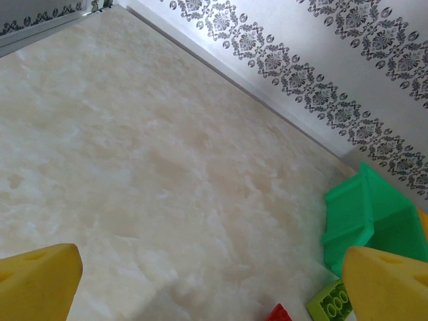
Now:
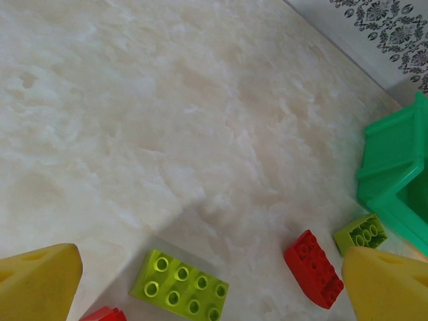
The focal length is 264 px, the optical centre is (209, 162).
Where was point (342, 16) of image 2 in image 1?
[294, 101]
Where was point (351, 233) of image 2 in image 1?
[322, 303]
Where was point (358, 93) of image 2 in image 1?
[316, 165]
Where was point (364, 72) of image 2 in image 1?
[320, 145]
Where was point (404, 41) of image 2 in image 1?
[347, 119]
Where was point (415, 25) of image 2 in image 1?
[352, 107]
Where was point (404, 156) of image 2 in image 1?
[358, 223]
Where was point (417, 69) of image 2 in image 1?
[363, 141]
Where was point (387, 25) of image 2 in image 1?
[331, 108]
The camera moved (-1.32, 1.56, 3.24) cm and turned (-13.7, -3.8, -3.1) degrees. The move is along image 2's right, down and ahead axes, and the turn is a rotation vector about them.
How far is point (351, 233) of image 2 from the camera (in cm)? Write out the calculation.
Same point in image 1: (322, 303)
Lens distortion: small
Without the rotation = (322, 303) rotated by (13.7, 3.8, 3.1) degrees = (326, 238)
Parallax in x = 326 - 351 = -25 px
Pixels from centre = 326 - 209 = 117 px
Depth = (focal length * move right - pixels from centre * move ahead) / parallax = (264 * (-1.32) - 117 * 3.24) / (-25) = (-348.48 - 379.08) / (-25) = -727.56 / (-25) = 29.1 cm
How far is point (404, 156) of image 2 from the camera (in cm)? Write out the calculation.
Same point in image 1: (358, 223)
Lens distortion: small
Without the rotation = (358, 223) rotated by (13.7, 3.8, 3.1) degrees = (375, 168)
Parallax in x = 375 - 404 = -29 px
Pixels from centre = 375 - 209 = 166 px
Depth = (focal length * move right - pixels from centre * move ahead) / parallax = (264 * (-1.32) - 166 * 3.24) / (-29) = (-348.48 - 537.84) / (-29) = -886.32 / (-29) = 30.6 cm
